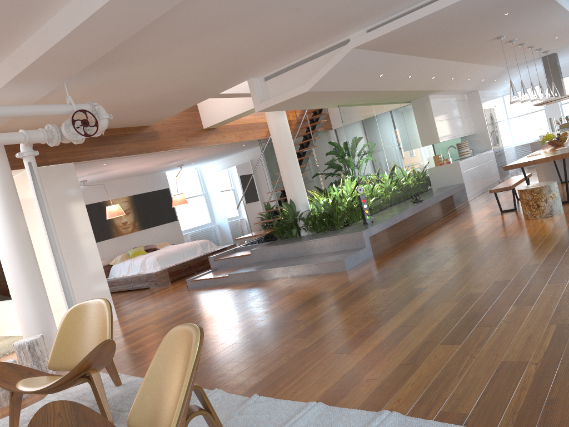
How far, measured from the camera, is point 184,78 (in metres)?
5.67

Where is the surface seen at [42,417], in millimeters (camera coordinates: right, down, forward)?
(-1053, 887, 2145)

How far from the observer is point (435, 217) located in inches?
344

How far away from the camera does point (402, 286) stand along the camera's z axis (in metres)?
4.71

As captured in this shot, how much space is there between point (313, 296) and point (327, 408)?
2.65 m

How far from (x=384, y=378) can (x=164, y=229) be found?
10.0 m

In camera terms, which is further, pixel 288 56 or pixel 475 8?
pixel 288 56

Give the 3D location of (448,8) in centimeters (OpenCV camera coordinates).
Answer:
(166, -207, 498)

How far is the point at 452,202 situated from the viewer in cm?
1004

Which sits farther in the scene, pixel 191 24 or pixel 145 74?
pixel 145 74

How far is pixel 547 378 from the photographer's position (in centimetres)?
235

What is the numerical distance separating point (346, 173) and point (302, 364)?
315 inches

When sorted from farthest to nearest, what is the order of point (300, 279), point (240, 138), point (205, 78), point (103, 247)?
1. point (103, 247)
2. point (240, 138)
3. point (300, 279)
4. point (205, 78)

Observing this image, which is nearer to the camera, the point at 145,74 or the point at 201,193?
the point at 145,74

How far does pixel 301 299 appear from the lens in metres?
5.23

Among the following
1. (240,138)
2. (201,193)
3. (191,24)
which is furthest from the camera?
(201,193)

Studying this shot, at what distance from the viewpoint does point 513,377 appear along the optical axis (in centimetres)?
245

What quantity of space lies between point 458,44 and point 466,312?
4764 millimetres

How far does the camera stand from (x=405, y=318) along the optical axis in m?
3.75

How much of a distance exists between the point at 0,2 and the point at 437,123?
8556 millimetres

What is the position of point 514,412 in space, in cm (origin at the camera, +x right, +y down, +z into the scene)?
(100, 87, 214)

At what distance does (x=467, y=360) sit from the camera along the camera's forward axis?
2.77 m

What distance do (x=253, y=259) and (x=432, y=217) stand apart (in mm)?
3369
